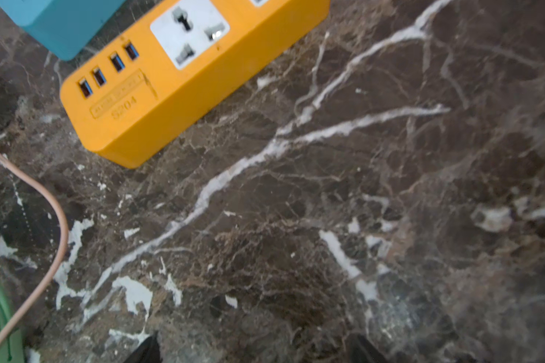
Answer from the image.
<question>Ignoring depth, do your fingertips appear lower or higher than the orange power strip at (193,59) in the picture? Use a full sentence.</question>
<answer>In the picture, the fingertips appear lower than the orange power strip at (193,59).</answer>
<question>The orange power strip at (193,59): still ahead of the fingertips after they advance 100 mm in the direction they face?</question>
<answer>no</answer>
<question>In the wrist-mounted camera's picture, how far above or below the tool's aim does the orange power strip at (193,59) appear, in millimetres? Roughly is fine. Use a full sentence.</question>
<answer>According to the wrist camera, the orange power strip at (193,59) sits relative to the claw's center line at 85 mm up.</answer>
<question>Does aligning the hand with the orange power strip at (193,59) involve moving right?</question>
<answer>no</answer>
